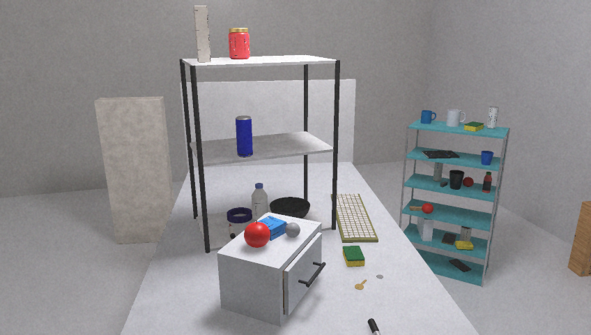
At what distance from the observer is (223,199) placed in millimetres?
1902

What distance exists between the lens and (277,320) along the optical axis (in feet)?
3.605

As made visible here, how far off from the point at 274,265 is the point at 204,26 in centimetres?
77.1

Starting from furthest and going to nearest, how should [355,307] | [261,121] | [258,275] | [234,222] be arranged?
[261,121]
[234,222]
[355,307]
[258,275]

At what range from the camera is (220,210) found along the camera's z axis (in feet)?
5.888

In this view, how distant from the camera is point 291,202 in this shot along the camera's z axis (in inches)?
68.78

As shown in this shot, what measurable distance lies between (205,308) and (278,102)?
52.32 inches

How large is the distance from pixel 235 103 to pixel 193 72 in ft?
3.231

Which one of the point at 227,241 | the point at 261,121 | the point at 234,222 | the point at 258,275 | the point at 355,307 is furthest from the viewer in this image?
the point at 261,121

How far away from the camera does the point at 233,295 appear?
44.88 inches

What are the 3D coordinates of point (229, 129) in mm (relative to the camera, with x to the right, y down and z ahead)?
(-355, -205, 2290)

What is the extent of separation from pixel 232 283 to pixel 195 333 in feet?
0.496

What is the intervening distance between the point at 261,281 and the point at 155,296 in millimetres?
357

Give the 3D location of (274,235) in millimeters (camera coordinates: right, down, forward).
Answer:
(-57, 190, 1188)

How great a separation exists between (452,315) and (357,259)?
0.331m

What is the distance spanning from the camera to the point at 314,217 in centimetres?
170.1

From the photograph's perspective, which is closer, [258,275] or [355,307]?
[258,275]

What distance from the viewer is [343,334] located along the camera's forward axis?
3.513ft

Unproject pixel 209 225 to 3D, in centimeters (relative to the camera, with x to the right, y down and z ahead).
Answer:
(-33.1, 22.4, 163.6)

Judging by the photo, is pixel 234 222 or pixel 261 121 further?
pixel 261 121

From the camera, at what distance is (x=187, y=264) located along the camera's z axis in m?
1.392

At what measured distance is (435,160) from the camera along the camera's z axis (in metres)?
2.675
